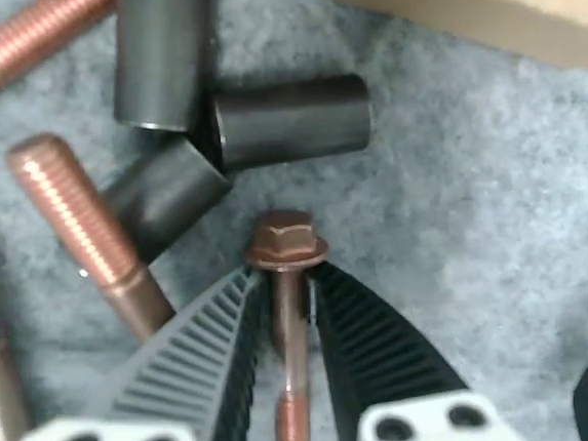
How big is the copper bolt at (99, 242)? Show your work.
Real size ≈ 4.2 cm
Opposite edges: (26, 140), (159, 326)
Size in the image = √((159 − 26)² + (326 − 140)²) = 229 px
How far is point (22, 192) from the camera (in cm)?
9.8
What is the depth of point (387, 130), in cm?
11.5
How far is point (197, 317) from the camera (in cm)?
9.8
